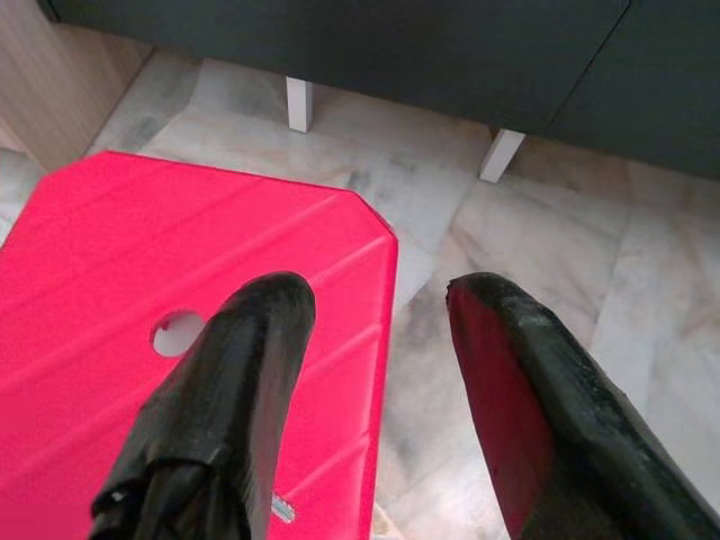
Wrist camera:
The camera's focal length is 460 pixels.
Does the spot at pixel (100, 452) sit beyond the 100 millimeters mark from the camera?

yes

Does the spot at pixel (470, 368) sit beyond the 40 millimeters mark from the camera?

yes

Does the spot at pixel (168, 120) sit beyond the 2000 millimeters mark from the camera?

no

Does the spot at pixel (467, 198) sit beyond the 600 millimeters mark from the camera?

yes

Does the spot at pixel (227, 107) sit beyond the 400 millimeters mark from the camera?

yes

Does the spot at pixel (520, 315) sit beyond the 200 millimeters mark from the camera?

no

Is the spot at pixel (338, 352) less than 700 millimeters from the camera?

yes

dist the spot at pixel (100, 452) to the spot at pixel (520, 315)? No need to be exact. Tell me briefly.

roughly 262 millimeters

